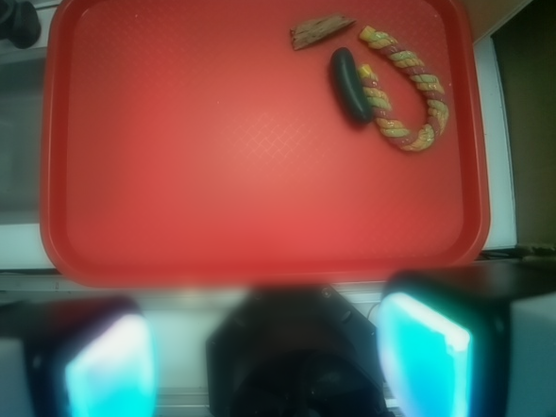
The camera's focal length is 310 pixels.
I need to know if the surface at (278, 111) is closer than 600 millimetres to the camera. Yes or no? yes
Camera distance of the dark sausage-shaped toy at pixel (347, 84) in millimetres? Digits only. 279
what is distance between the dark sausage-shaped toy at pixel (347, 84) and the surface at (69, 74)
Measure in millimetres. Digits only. 267
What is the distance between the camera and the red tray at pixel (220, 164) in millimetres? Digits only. 288
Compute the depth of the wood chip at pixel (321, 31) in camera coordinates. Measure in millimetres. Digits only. 288
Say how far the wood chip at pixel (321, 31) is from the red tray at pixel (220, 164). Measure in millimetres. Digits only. 158
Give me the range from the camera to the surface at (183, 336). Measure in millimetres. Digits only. 280
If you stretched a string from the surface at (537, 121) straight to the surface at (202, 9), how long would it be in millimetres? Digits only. 341
